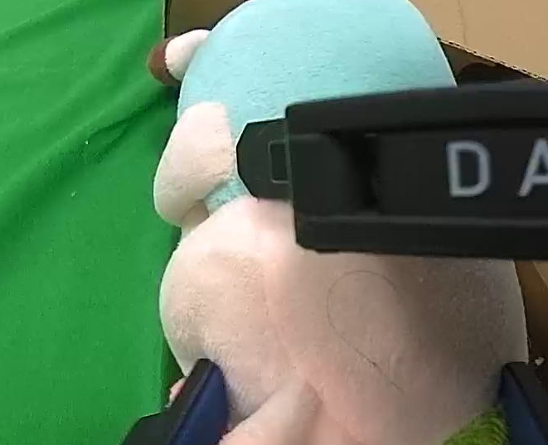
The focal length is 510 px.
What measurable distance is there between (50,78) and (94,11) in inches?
2.82

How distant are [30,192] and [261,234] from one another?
5.29 inches

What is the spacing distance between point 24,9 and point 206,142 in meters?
0.25

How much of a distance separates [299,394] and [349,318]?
19 mm

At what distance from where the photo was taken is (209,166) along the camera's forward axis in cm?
11.9

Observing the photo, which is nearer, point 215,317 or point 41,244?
point 215,317

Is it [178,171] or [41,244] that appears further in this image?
[41,244]

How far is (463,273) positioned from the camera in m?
0.10

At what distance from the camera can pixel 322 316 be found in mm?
101

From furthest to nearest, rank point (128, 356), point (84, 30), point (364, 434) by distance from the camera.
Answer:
point (84, 30), point (128, 356), point (364, 434)

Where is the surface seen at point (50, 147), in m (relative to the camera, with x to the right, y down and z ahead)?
(-0.102, -0.033, 0.214)

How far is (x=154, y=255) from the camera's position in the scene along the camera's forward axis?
19.2cm

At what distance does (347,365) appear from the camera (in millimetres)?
100

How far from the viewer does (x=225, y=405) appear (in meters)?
0.11

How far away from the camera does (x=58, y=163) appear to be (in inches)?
8.22

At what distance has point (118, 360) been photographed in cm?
16.3

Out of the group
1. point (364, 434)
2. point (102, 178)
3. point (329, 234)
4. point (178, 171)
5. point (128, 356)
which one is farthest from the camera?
point (102, 178)

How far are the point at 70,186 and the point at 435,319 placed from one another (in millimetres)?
161

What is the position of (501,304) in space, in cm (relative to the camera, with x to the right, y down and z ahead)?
(5.2, 1.9, 10.8)

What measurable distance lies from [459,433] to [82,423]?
0.11 meters

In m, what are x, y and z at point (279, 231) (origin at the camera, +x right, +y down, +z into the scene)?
(0.001, 0.002, 0.107)

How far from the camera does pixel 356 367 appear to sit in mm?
100

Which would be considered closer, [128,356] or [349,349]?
[349,349]
